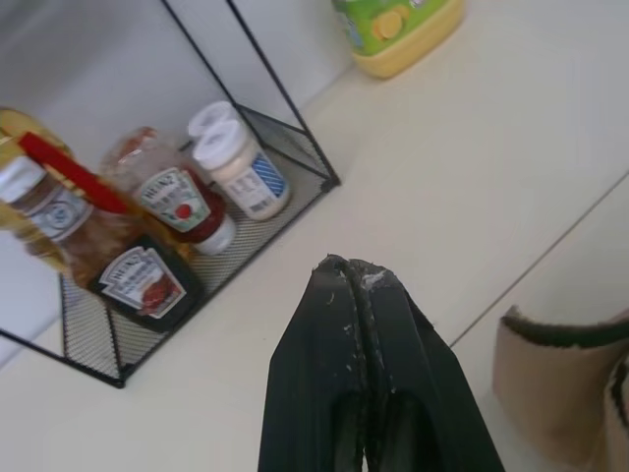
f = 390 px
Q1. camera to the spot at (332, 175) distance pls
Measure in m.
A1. 0.393 m or so.

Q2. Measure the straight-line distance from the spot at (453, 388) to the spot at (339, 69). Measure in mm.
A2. 550 mm or so.

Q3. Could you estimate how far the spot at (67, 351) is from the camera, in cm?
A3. Maybe 33.9 cm.

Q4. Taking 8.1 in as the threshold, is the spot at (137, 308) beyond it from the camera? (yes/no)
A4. yes

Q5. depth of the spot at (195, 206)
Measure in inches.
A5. Depth: 15.2 in.

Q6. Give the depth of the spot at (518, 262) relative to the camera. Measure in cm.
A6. 25.3 cm or so.

